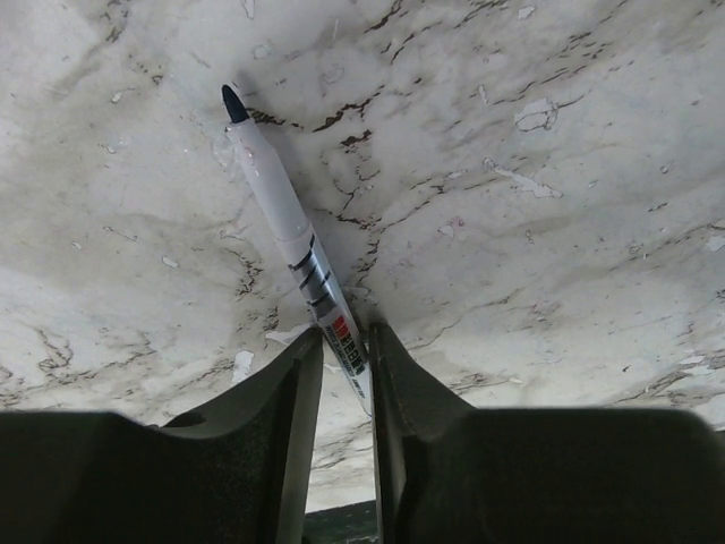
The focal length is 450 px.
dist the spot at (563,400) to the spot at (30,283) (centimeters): 20
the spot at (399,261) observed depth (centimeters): 12
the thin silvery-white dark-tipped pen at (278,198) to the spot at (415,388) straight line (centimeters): 5
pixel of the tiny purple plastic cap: No tiny purple plastic cap in this image
